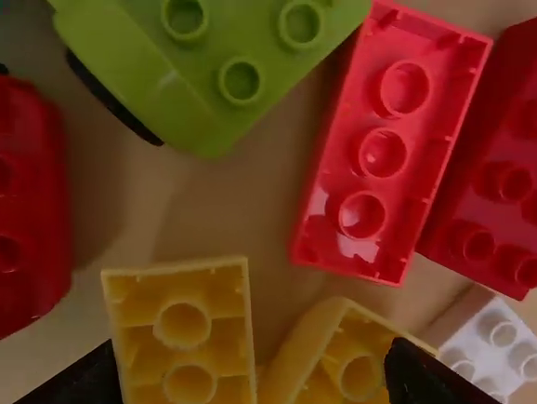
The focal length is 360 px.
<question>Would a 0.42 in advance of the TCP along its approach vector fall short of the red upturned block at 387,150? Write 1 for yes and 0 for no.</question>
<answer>1</answer>
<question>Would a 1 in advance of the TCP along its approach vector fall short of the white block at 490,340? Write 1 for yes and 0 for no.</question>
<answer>0</answer>
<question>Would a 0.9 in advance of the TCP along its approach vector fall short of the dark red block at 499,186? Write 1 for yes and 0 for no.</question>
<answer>0</answer>
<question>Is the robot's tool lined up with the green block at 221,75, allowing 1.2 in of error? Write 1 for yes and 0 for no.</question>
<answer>0</answer>
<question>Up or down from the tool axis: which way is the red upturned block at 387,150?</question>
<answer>up</answer>
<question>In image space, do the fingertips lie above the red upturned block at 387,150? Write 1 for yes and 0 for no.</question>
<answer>0</answer>
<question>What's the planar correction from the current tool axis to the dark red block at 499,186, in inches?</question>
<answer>right 2.3 in; up 1.7 in</answer>
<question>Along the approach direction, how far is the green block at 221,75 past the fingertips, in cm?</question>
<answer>0.9 cm</answer>
